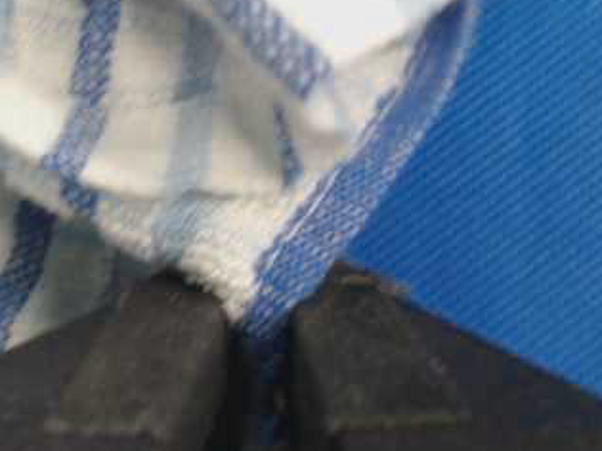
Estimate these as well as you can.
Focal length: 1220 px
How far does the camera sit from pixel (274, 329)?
About 4.8 inches
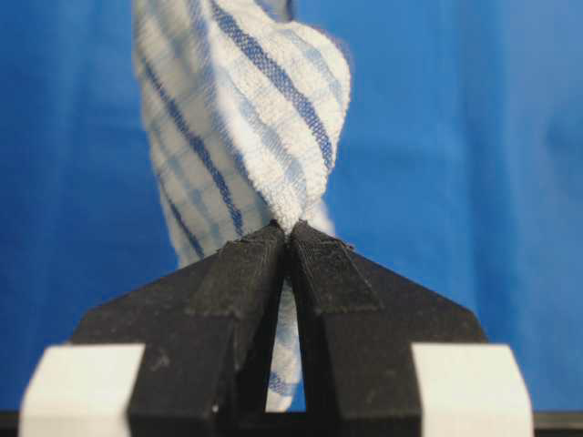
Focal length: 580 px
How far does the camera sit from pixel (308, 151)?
About 6.1 inches
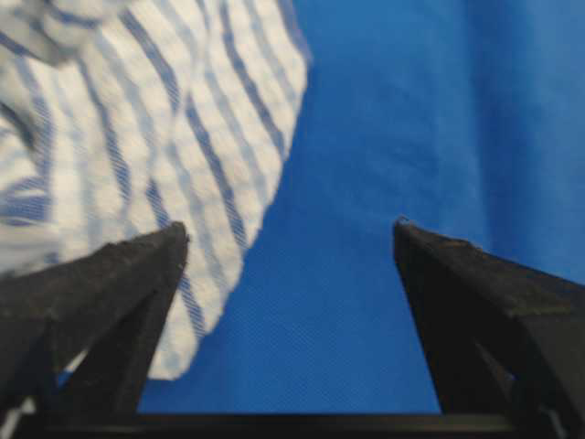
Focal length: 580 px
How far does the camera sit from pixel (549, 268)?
About 9.1 inches
